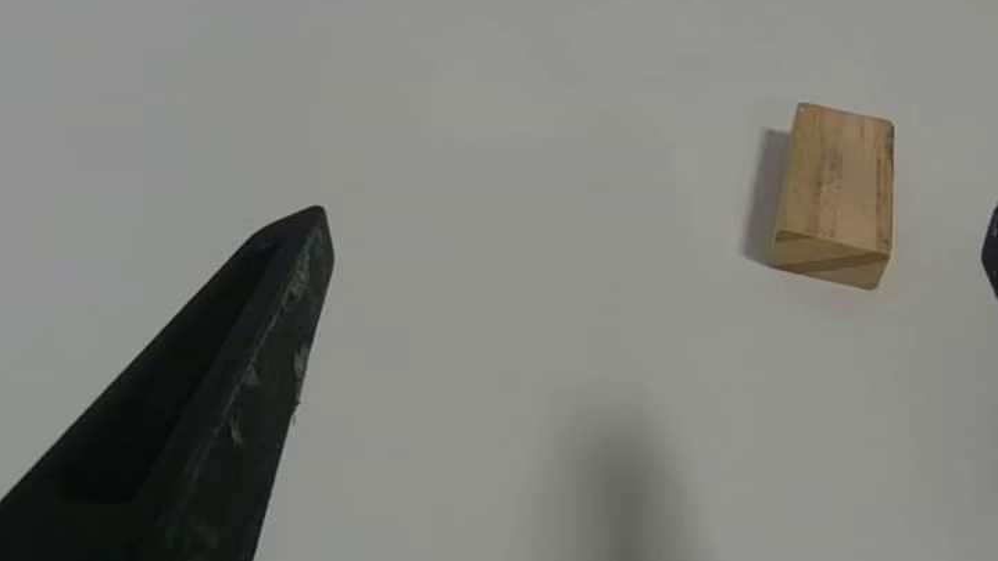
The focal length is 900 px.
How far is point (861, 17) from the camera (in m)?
0.402
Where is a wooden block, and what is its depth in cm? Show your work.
Location: (837, 190)
Endpoints: (782, 186), (891, 206)
Apparent size = √((891 − 782)² + (206 − 186)²) = 111 px
True size ≈ 3.5 cm
Distance = focal length × true size ÷ apparent size = 900 × 3.5 ÷ 111 = 28.4 cm
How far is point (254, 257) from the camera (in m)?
0.120
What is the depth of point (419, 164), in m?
0.320
